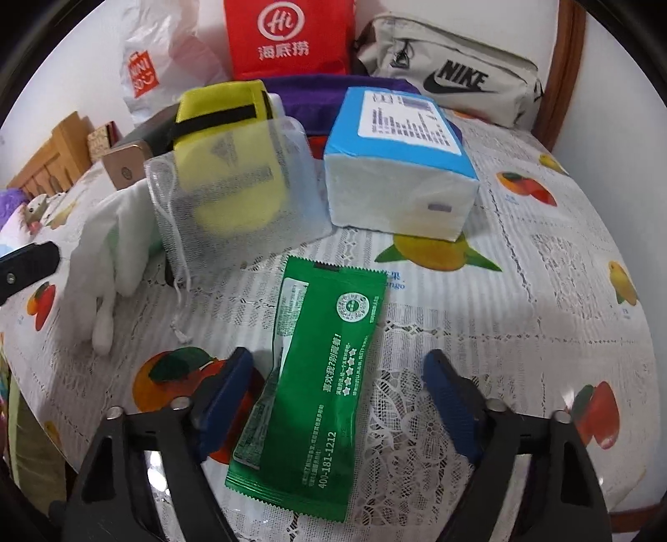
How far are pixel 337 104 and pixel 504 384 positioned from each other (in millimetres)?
285

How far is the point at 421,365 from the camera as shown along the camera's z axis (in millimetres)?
115

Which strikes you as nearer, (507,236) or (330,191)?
(330,191)

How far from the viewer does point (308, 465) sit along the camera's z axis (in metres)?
0.09

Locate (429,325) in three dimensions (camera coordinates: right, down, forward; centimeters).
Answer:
(4.7, 2.2, 12.7)

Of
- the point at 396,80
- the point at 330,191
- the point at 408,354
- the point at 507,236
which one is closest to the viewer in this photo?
the point at 408,354

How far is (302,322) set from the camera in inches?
4.92

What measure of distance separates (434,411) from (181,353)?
131 millimetres

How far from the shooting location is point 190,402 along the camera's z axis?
0.07 m

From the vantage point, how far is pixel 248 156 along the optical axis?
14.3 cm

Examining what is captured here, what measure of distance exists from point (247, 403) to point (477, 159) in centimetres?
31.8

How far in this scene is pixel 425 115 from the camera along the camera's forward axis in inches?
6.30

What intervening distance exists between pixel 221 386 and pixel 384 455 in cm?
7.2

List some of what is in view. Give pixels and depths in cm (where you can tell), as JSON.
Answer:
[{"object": "green sachet", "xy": [317, 388], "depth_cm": 10.7}, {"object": "blue tissue pack", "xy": [396, 175], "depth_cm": 12.8}, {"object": "grey Nike bag", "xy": [450, 71]}, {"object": "mesh pouch", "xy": [238, 192]}]

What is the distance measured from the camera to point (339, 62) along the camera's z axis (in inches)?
13.04

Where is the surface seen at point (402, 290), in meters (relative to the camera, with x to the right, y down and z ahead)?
(0.035, 0.004, 0.140)

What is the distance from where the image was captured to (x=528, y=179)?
23.2 centimetres
